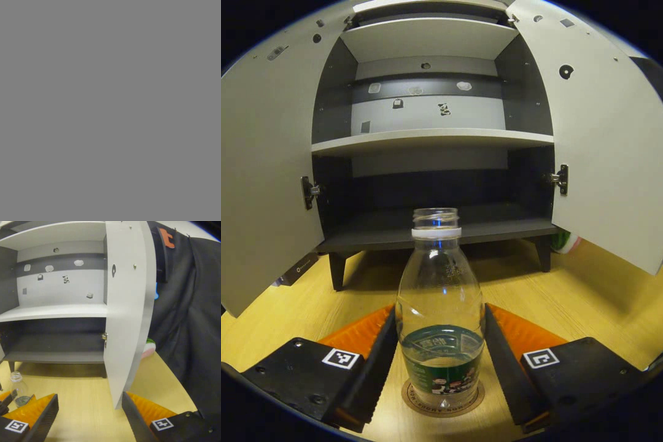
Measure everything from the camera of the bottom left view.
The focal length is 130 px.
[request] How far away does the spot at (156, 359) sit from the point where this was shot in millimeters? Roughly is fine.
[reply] About 732 mm.
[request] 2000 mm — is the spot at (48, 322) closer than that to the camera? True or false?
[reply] True.
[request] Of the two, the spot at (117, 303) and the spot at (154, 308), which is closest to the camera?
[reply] The spot at (117, 303).
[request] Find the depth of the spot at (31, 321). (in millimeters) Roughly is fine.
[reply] About 655 mm.
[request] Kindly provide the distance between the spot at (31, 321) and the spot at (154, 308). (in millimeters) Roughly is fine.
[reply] About 810 mm.
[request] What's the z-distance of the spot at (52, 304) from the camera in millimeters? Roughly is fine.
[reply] About 611 mm.
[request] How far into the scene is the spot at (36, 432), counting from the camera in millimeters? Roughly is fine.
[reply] About 47 mm.
